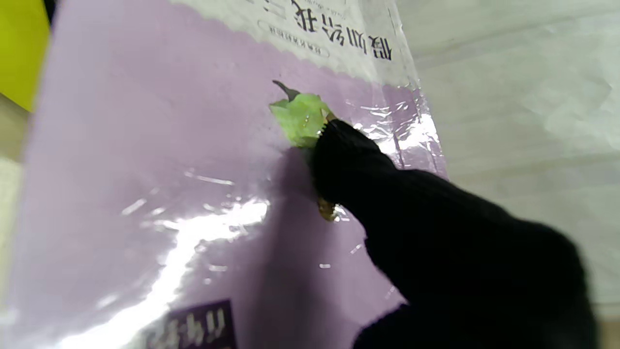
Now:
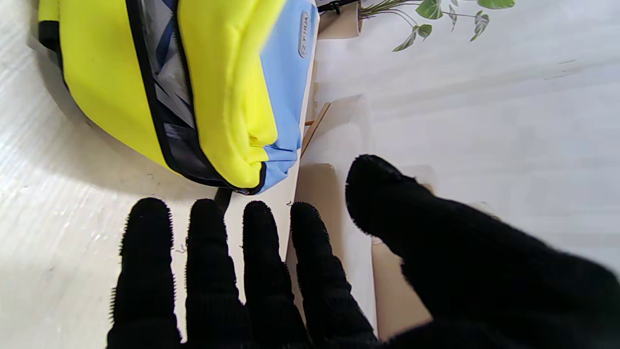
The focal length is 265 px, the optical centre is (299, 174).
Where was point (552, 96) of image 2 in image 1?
[443, 69]
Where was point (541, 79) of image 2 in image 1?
[434, 56]
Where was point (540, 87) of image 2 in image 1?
[434, 62]
